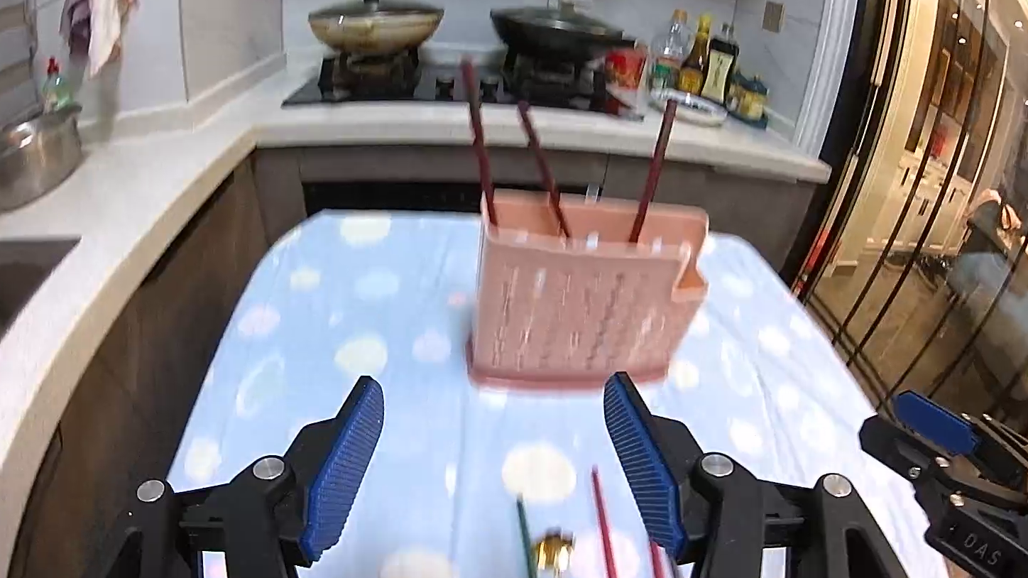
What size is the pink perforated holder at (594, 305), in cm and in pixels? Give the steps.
Physical span ≈ 15.4 cm
Edge pixels: (580, 388), (599, 201)
Span in pixels = √((599 - 580)² + (388 - 201)²) = 188 px
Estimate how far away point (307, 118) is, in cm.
71.0
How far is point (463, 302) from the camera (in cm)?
43.4
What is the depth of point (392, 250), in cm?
48.5
